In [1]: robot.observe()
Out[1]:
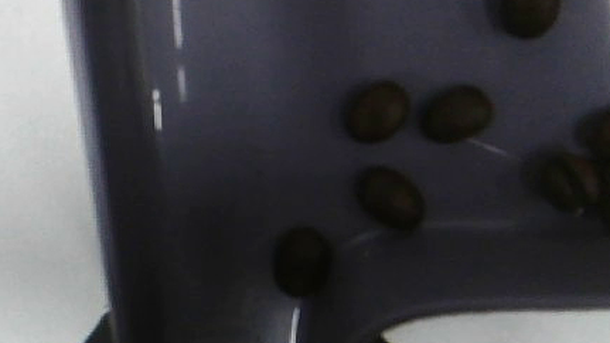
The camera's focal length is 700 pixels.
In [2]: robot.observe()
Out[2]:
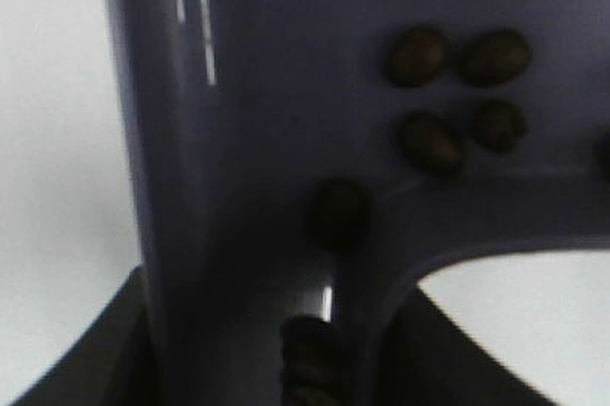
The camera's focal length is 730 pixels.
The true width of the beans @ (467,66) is 1.1 cm.
